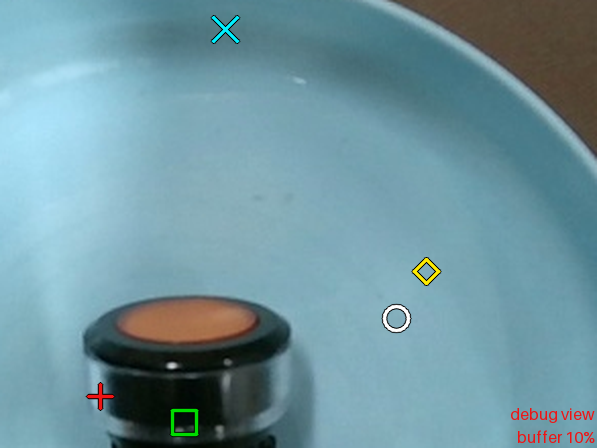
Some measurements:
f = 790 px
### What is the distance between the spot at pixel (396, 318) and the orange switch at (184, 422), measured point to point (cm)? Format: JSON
{"result_cm": 4.7}

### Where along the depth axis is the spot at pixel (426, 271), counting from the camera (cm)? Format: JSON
{"result_cm": 14.4}

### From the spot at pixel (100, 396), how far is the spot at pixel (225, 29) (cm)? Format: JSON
{"result_cm": 6.6}

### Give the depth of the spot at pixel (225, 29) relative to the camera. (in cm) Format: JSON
{"result_cm": 13.9}

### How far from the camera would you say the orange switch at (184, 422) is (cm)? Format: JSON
{"result_cm": 11.6}

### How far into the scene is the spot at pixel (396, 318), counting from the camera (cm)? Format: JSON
{"result_cm": 14.6}

